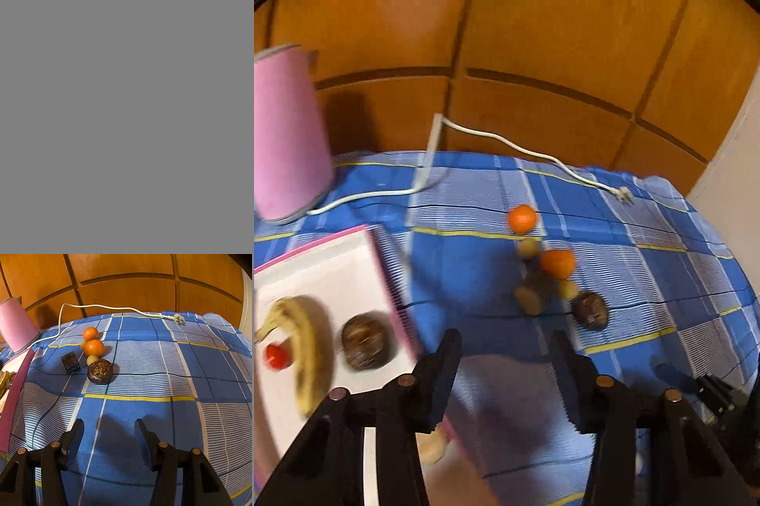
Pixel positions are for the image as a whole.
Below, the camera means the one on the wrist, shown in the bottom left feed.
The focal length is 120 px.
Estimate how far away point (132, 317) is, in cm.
33.1
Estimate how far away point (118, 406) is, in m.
0.16
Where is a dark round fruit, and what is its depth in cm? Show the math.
Pixel: (100, 371)
Opposite edges: (87, 372), (112, 372)
Size in pixels = 112 - 87 = 25 px
Real size: about 4.0 cm
Depth = focal length * real size / size in pixels = 120 * 4.0 / 25 = 19.2 cm
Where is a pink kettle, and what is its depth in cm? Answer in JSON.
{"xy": [14, 332], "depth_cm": 30.9}
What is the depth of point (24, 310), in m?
0.30
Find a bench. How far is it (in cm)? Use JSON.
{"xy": [150, 413], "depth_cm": 14.2}
